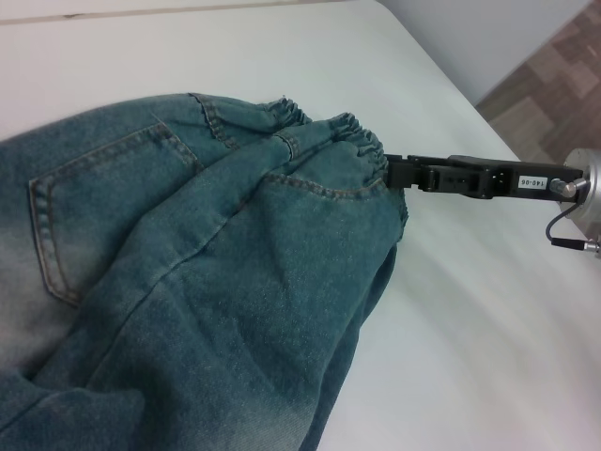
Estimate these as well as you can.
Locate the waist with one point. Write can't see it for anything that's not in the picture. [347, 141]
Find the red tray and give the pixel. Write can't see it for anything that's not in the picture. can't see it
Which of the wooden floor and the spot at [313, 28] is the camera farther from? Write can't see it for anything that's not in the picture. The wooden floor
